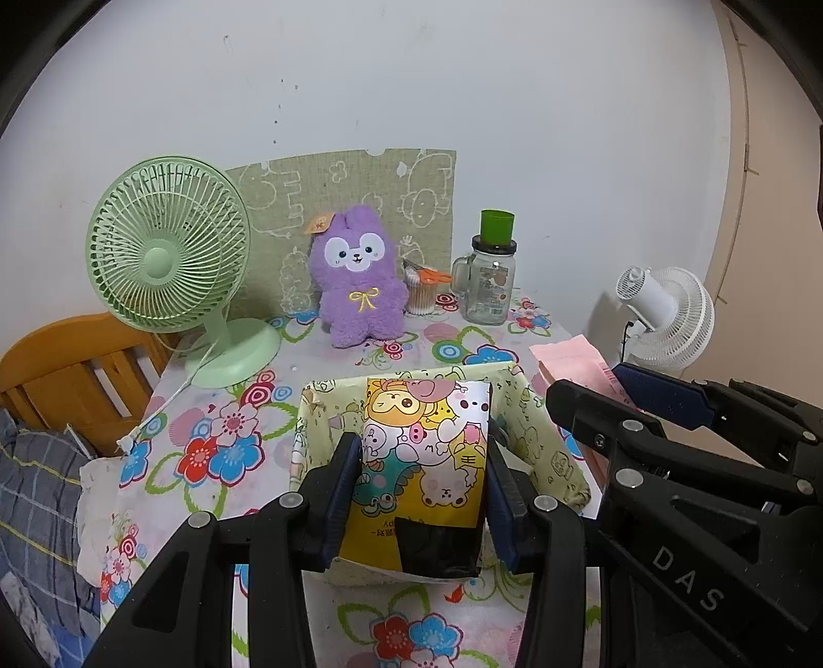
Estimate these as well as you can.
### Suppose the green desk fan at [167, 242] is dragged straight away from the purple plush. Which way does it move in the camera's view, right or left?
Left.

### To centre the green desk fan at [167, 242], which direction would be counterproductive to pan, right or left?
Right.

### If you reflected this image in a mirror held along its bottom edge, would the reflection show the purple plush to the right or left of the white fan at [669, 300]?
Left.

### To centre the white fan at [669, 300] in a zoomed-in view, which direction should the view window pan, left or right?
Right.

